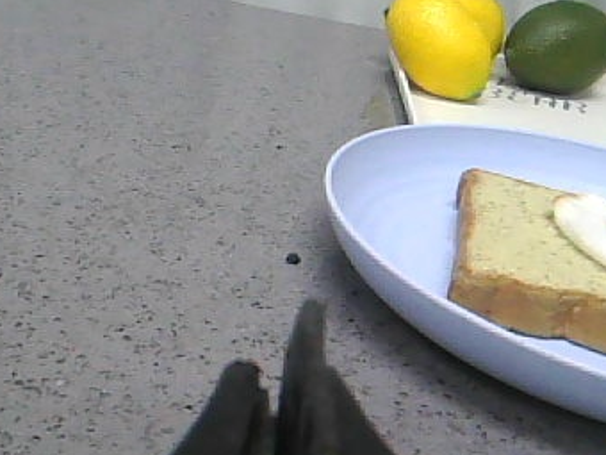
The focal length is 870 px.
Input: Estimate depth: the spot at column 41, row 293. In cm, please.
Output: 28.3 cm
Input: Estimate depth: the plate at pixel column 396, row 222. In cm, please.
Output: 37.1 cm
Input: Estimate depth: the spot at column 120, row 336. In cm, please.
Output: 26.9 cm
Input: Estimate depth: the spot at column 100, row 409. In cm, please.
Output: 23.6 cm
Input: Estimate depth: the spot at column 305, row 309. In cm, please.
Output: 12.5 cm
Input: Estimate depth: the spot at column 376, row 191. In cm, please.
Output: 37.8 cm
